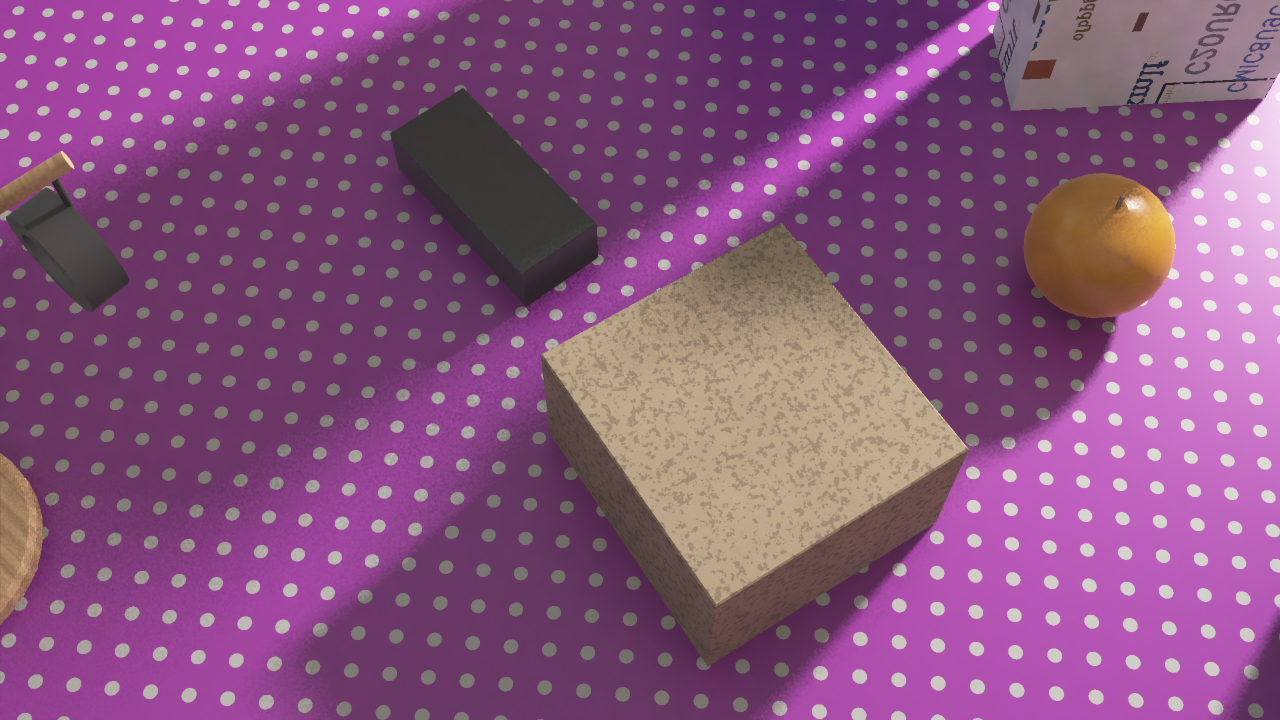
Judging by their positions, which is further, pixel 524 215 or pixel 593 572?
pixel 524 215

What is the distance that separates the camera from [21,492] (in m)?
0.723

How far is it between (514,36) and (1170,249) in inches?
15.47

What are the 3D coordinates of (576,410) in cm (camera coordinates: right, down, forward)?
(-2.9, 2.3, 67.0)

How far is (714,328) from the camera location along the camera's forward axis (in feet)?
2.247

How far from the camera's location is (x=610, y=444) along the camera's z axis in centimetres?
65.6

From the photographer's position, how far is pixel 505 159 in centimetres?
79.6

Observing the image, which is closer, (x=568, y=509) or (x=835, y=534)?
(x=835, y=534)

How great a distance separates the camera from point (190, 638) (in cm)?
70.2

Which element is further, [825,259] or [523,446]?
[825,259]

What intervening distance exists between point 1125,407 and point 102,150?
1.902 feet

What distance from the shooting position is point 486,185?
0.788 meters

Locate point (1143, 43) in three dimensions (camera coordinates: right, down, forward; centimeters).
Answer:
(27.5, -17.3, 80.7)

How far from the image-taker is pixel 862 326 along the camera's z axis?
2.248 ft

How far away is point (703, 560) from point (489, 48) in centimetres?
38.4

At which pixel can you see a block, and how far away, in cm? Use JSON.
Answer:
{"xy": [495, 196], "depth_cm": 78.4}

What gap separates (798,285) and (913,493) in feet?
0.367

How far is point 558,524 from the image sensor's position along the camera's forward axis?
72.9cm
